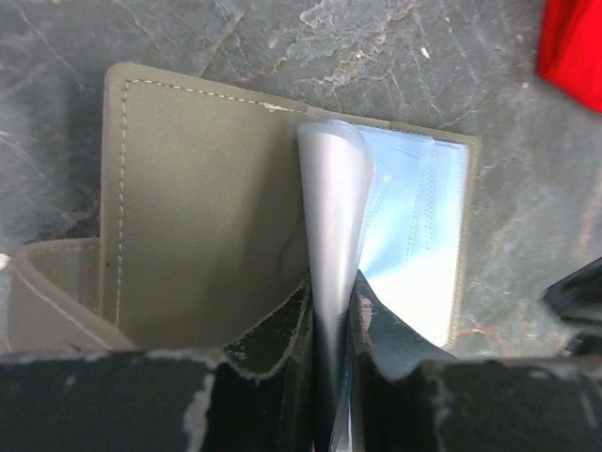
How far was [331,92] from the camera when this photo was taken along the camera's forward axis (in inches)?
5.74

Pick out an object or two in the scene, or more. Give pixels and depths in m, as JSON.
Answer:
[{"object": "thin silvery-grey leaf", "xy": [337, 207], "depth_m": 0.114}]

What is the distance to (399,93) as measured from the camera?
0.532 feet

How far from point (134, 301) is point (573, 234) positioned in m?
0.276

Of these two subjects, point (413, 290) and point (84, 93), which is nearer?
point (84, 93)

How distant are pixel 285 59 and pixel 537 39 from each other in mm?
157

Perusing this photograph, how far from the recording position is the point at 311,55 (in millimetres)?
139

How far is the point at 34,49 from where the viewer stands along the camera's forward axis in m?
0.102

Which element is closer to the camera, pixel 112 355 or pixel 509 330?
pixel 112 355

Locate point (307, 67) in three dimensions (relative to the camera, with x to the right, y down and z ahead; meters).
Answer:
(0.002, -0.054, 0.139)

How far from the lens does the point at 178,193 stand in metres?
0.119

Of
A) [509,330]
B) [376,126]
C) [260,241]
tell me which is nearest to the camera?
[260,241]

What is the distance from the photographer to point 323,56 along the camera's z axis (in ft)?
0.465

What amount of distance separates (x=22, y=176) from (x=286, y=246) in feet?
0.245

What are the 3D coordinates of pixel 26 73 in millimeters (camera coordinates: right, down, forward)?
(-65, -36, 102)

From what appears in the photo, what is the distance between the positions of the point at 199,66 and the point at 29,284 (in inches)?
2.83

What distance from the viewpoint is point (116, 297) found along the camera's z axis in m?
0.114

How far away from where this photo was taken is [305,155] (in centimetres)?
11.9
